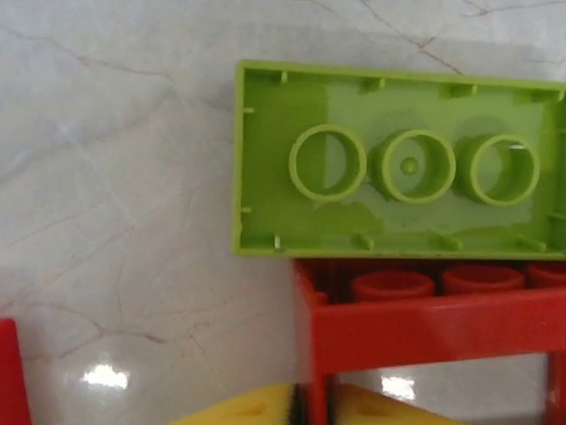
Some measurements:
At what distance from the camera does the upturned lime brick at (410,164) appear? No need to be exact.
about 9cm
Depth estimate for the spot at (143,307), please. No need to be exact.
about 10cm
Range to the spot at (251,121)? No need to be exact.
about 8cm
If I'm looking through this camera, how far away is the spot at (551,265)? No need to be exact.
about 9cm
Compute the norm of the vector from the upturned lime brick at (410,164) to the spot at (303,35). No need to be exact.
about 3cm
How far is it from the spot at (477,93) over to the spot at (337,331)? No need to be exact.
about 5cm
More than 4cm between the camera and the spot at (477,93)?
yes
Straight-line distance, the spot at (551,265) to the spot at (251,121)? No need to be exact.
about 6cm
